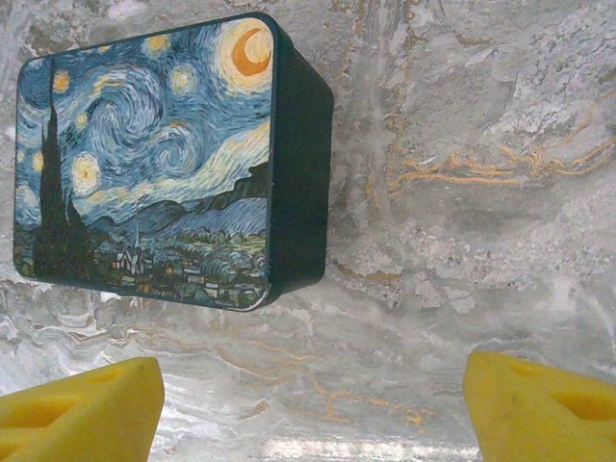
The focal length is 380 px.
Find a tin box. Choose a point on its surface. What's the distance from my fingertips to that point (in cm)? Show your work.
Where the fingertips would meet: pixel (313, 373), depth ≈ 9.3 cm
Tin box: pixel (144, 159), depth ≈ 18.2 cm
Ahead = object depth − fingertip depth = 18.2 − 9.3 = 8.9 cm
Right of the fingertips ≈ -8.1 cm
Down from the fingertips ≈ -7.1 cm
Distance = √(ahead² + right² + down²) = √(8.9² + (-8.1)² + (-7.1)²) = 14.0 cm
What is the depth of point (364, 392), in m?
0.217
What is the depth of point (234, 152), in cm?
16.3
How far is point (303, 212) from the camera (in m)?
0.187
